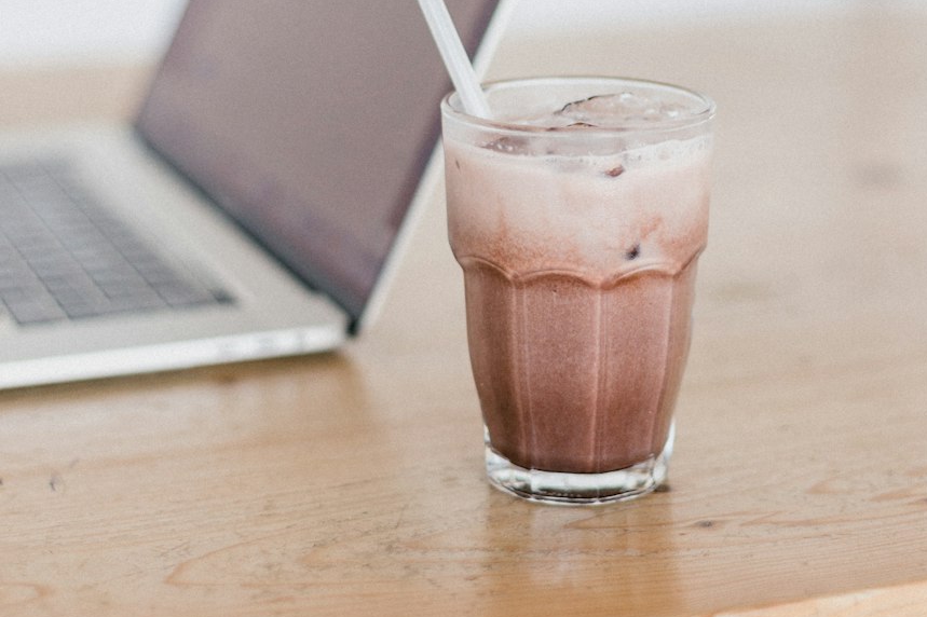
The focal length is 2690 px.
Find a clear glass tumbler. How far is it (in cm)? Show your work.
Pixel: (577, 274)
Edge pixels: (574, 501), (581, 77)
Span in the image = √((581 − 574)² + (501 − 77)²) = 424 px
Actual span ≈ 12.6 cm
Depth = focal length × actual span / span in the image = 2690 × 12.6 / 424 = 79.9 cm
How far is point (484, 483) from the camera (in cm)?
83.3
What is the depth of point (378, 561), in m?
0.778
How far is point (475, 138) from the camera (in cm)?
79.7
